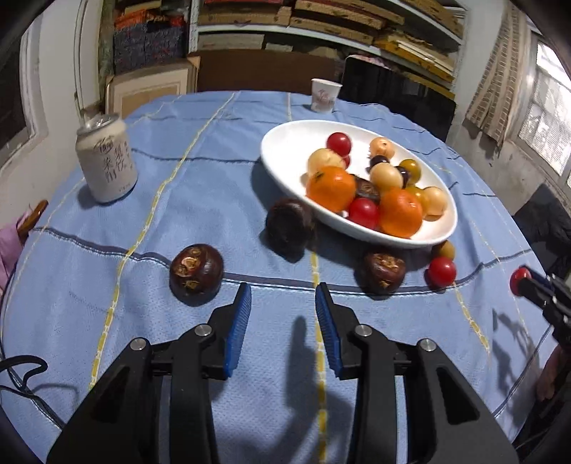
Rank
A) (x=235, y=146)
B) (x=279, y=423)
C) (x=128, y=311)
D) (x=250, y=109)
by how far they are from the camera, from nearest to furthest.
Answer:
(x=279, y=423) → (x=128, y=311) → (x=235, y=146) → (x=250, y=109)

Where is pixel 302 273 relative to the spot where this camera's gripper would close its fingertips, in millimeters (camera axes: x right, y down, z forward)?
(15, -5, 38)

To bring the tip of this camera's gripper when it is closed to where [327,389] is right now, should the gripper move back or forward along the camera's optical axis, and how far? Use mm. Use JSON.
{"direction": "back", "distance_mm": 20}

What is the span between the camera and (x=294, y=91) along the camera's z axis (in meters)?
1.129

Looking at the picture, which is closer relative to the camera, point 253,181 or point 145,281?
point 145,281

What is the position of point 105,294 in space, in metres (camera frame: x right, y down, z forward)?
(-0.138, 0.046, 0.124)

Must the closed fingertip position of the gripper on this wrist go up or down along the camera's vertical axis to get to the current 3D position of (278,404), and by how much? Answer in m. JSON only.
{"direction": "down", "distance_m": 0.064}

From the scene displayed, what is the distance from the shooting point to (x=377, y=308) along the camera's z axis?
154 millimetres

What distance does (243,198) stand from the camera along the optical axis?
21.7cm

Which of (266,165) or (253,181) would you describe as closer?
(266,165)

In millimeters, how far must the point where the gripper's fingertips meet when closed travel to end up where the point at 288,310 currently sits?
24

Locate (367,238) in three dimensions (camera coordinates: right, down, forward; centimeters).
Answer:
(6.7, 0.2, 16.4)

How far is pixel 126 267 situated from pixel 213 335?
0.395 ft

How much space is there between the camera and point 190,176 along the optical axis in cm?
23.4

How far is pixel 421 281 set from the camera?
17.5cm

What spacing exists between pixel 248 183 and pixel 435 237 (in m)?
0.206

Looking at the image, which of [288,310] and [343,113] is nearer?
[288,310]

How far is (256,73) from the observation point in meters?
1.029

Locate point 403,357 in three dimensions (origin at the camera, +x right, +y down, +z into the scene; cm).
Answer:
(4.4, 4.5, 6.2)

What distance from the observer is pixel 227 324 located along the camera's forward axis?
0.083 meters

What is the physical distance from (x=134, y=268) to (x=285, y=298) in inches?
4.76

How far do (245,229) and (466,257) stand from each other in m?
0.264

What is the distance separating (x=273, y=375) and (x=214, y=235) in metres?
0.121

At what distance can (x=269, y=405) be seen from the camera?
9.9cm

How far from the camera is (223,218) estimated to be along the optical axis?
19.5 centimetres

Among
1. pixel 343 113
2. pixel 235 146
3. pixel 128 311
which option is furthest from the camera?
pixel 343 113

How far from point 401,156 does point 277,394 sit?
0.356 metres
